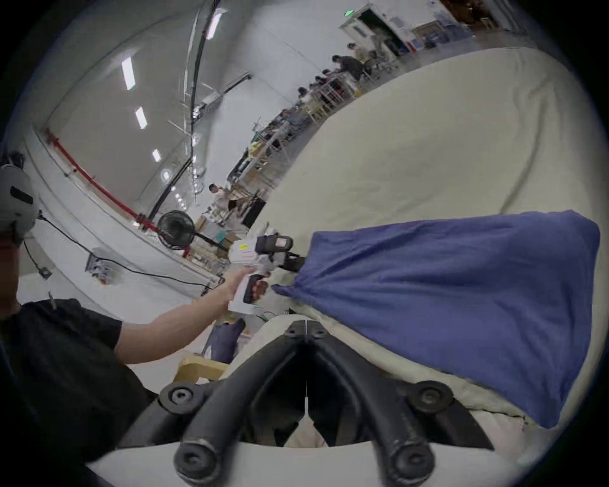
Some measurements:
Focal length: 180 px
Taking depth into account, the spot at pixel x=364, y=125 and the spot at pixel x=349, y=325 are 80.9 centimetres apart.
The direct distance between the spot at pixel x=424, y=365 and the spot at pixel x=389, y=200 works out to 31.4 centimetres.
Measured from the camera, the spot at pixel x=424, y=365 is 15.3 centimetres away.
From the lens, the spot at pixel x=389, y=200 is about 35.2 centimetres away.
